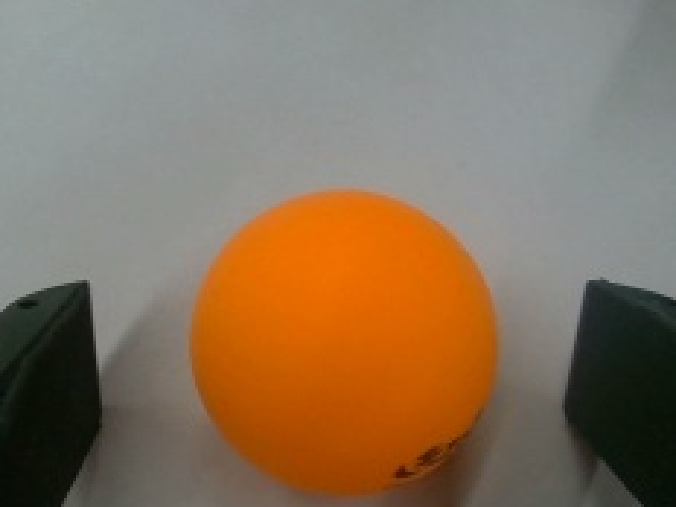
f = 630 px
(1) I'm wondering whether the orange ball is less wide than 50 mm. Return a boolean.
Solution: true
